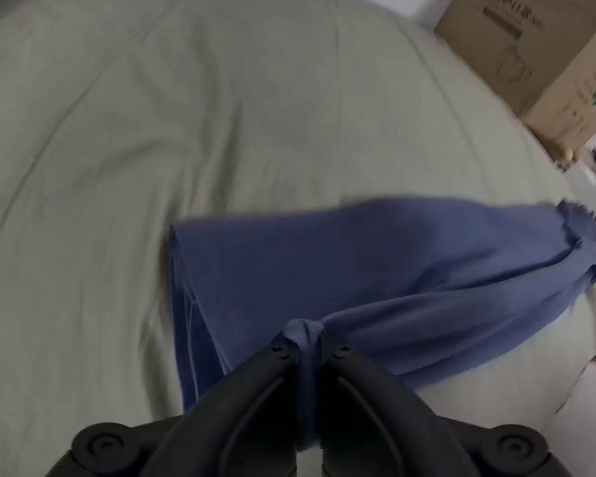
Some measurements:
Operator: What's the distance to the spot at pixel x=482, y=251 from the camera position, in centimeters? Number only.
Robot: 22.8
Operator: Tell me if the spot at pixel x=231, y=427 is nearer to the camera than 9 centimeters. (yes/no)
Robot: Yes
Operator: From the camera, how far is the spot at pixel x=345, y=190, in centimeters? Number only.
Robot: 22.9
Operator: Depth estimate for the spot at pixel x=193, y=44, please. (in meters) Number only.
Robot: 0.275
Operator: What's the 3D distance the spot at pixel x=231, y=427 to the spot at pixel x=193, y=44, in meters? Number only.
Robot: 0.371
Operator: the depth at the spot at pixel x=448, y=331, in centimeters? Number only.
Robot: 18.2
